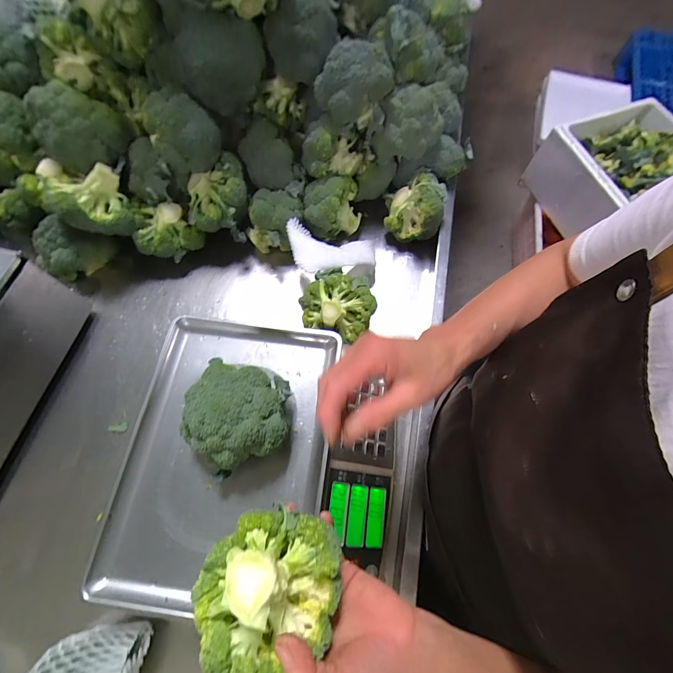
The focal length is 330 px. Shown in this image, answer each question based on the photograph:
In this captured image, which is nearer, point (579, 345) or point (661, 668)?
point (661, 668)

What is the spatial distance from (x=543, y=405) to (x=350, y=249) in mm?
420

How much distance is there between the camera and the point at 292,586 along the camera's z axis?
24.5cm

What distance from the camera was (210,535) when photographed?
1.256 ft

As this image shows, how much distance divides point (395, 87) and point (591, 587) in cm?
65.9

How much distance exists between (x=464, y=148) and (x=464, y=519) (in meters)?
0.641

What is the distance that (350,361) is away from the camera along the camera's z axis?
0.253 meters

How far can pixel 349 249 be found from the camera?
58.9 centimetres

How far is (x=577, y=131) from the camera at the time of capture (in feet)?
3.875

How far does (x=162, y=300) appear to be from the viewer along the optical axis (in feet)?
2.026

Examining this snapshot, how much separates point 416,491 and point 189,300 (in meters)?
0.506

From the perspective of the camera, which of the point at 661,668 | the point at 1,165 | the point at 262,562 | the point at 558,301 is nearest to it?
the point at 661,668

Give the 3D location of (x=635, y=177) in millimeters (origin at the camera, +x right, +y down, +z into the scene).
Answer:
(1021, -544, 1128)

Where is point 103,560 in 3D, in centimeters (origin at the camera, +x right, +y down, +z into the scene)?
(-25.7, 24.7, 36.5)

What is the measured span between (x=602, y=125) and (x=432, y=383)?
154.4 centimetres

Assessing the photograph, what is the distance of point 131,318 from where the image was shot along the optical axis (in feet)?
1.980

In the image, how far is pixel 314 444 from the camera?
16.54 inches

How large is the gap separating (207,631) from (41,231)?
2.135 feet

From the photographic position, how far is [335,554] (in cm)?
24.7

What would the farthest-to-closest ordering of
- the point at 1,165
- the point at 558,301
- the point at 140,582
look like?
the point at 1,165 > the point at 140,582 > the point at 558,301

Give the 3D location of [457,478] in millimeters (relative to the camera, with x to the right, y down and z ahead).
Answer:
(139, 162, 377)

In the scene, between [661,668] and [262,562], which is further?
[262,562]

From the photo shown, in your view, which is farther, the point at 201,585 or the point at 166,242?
the point at 166,242
